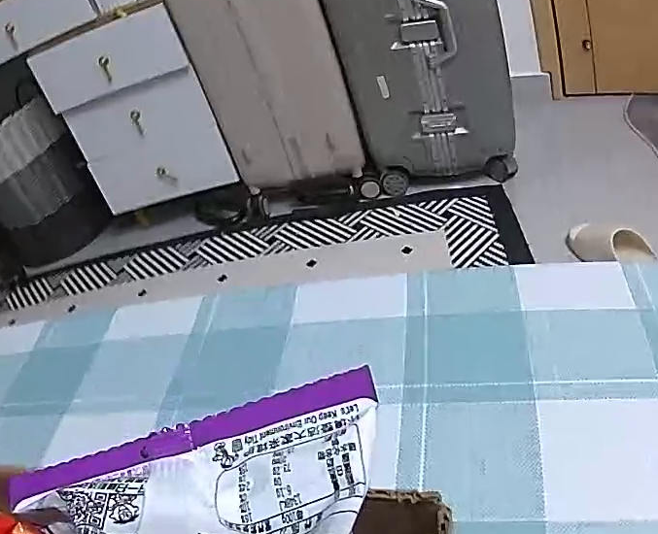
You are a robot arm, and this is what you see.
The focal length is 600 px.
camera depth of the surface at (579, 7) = 1718 mm.
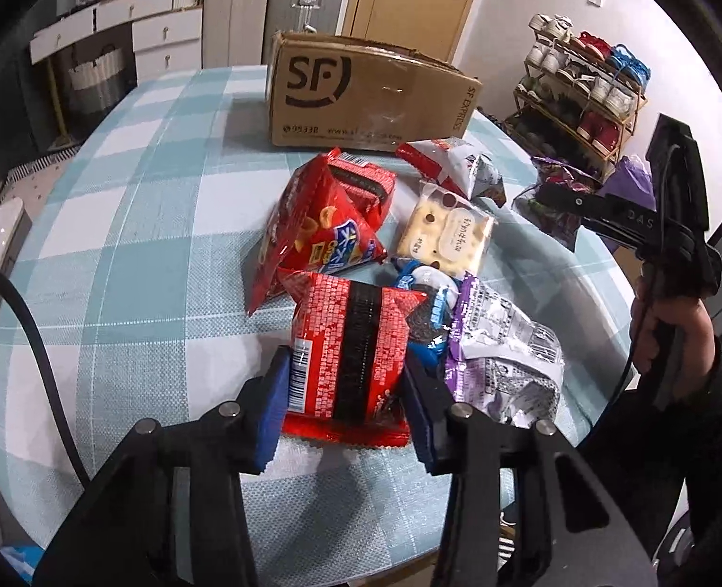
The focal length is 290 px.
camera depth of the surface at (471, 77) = 243 mm.
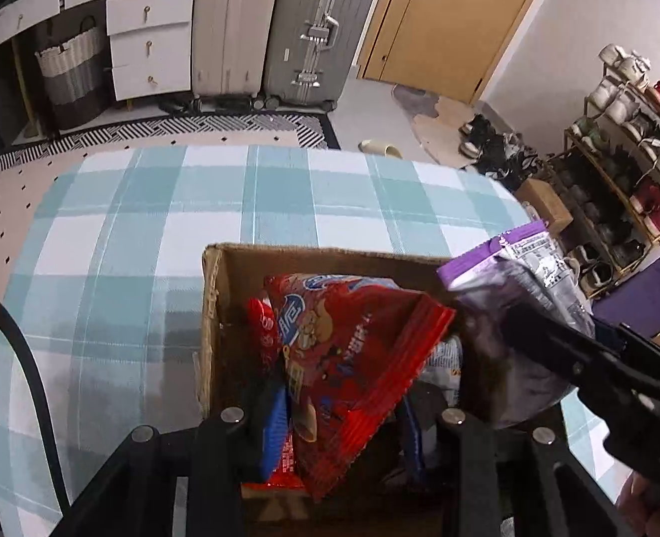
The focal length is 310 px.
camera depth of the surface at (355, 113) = 1576 mm.
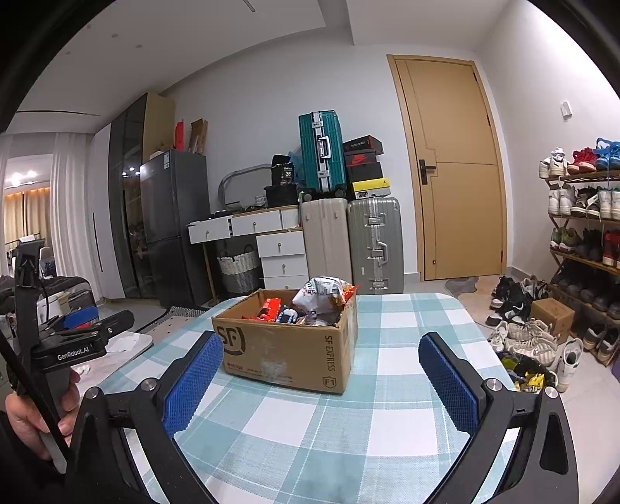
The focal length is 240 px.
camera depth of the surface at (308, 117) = 1612 mm.
